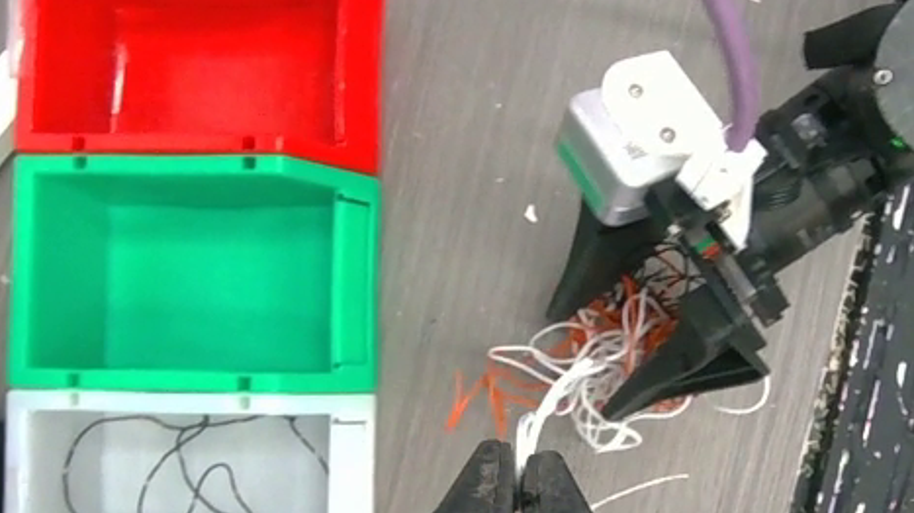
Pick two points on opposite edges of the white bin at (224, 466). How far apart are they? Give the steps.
Physical size ~ 18.3 cm
Edges: (6, 496), (370, 496)
Apparent size = 370 - 6 = 364 px
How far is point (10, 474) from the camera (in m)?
0.43
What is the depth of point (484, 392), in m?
0.50
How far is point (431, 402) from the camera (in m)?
0.50
